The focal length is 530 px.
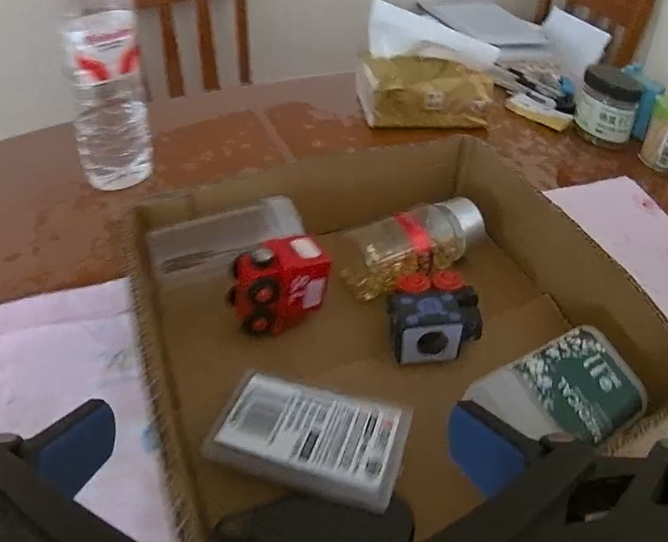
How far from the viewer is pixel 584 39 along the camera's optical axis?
3.854ft

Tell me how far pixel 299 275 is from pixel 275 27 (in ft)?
3.601

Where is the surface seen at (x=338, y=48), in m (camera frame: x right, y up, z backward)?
(0.022, 0.582, -1.297)

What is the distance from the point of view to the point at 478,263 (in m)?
0.359

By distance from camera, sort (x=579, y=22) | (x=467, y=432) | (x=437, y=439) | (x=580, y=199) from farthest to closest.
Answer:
(x=579, y=22)
(x=580, y=199)
(x=437, y=439)
(x=467, y=432)

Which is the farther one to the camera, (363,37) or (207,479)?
(363,37)

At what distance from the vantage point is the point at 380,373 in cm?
28.5

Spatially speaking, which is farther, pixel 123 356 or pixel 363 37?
pixel 363 37

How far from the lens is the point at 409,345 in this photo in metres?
0.276

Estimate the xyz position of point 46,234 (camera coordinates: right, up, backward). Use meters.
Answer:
(-0.236, 0.031, -0.389)

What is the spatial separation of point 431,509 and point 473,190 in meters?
0.241

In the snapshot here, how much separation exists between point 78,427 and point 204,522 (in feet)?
0.419

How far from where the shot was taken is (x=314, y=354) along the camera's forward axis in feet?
0.973

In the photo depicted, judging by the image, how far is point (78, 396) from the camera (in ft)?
0.906

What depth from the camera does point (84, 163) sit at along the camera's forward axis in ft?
1.395

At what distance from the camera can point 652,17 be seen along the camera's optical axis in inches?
40.85

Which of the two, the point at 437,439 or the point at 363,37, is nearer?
the point at 437,439

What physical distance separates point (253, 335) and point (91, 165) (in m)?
0.240

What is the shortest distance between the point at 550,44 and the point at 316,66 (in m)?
0.645

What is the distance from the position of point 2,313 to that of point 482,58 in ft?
1.533

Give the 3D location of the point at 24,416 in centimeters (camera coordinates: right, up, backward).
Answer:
(-17.8, -8.5, -26.0)

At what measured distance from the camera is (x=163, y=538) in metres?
0.222

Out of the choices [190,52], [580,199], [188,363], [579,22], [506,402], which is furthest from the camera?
[579,22]
